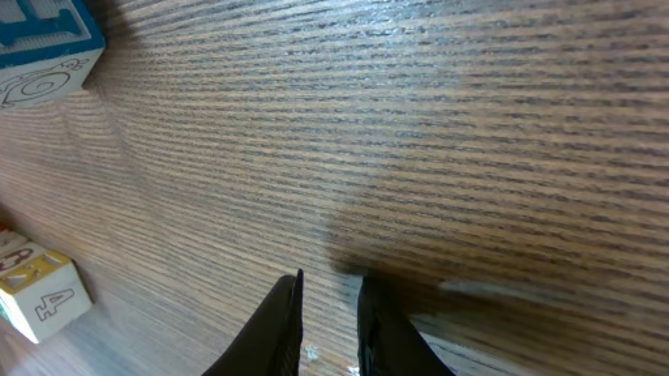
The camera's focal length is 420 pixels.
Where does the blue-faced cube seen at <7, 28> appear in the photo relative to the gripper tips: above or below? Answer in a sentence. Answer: In the photo, the blue-faced cube seen at <7, 28> is above the gripper tips.
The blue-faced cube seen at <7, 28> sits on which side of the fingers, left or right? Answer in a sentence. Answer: To grasp the blue-faced cube seen at <7, 28>, the jaws have to slide left.
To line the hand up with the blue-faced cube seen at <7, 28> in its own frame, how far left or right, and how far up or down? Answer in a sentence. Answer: In the gripper's own frame, pointing the fingers straight at the blue-faced cube seen at <7, 28> calls for a shift of 0.080 m left and 0.053 m up.
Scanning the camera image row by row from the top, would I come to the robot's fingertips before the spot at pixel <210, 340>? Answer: Yes.
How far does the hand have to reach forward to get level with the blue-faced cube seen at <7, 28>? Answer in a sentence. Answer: In the gripper's forward direction, the gap from the tips to the blue-faced cube seen at <7, 28> measures 0.032 m.
